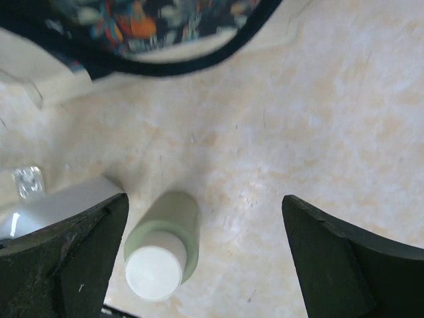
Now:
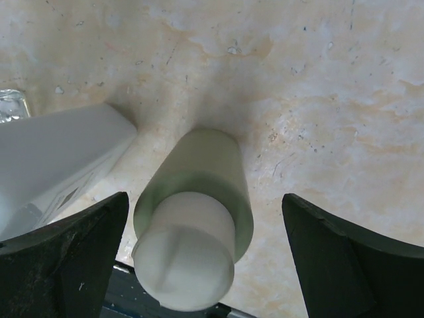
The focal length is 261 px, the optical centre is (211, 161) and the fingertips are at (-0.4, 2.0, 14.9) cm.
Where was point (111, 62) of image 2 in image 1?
[107, 148]
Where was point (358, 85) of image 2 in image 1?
[274, 160]
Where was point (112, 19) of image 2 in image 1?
[110, 121]
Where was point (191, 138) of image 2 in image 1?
[163, 199]
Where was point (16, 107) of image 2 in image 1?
[34, 178]
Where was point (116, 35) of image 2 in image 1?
[112, 131]
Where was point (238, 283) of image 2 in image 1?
[203, 315]
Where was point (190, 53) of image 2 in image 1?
[162, 141]
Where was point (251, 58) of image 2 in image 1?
[203, 144]
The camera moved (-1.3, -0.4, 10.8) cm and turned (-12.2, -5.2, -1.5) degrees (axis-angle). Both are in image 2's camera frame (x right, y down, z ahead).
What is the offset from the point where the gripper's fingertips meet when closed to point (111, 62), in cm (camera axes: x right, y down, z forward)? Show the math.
Same point in image 1: (107, 148)
Lens distortion: small
Corrected for the turn = (107, 148) rotated by (12.2, 5.2, 1.5) degrees = (132, 90)
Parallax in y = 90 - 62 = 28 px
Pixels from centre = 90 - 161 = -71 px
Depth = (focal length * move down - pixels from centre * move ahead) / parallax = (261 * (-0.4) - (-71) * 10.8) / 28 = (-104.4 - (-766.8)) / 28 = 662.4 / 28 = 23.7 cm
Right of the camera: about -9.2 cm
Down from the camera: about -9.1 cm
Offset = (right, down, depth) - fingertips = (-9.2, -9.1, 23.7) - (-0.4, 2.0, 14.9) = (-8.8, -11.1, 8.8) cm
Between the fingers? no
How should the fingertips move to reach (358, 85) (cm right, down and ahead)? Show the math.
Same point in image 1: (274, 160)
Lens distortion: small
Corrected for the turn = (274, 160) rotated by (12.2, 5.2, 1.5) degrees = (302, 105)
Parallax in x = 302 - 358 = -56 px
Pixels from centre = 302 - 211 = 91 px
Depth = (focal length * move right - pixels from centre * move ahead) / parallax = (261 * (-1.3) - 91 * 10.8) / (-56) = (-339.3 - 982.8) / (-56) = -1322.1 / (-56) = 23.6 cm
Right of the camera: about 13.5 cm
Down from the camera: about -7.0 cm
Offset = (right, down, depth) - fingertips = (13.5, -7.0, 23.6) - (-0.4, 2.0, 14.9) = (13.9, -9.0, 8.7) cm
Between the fingers? no
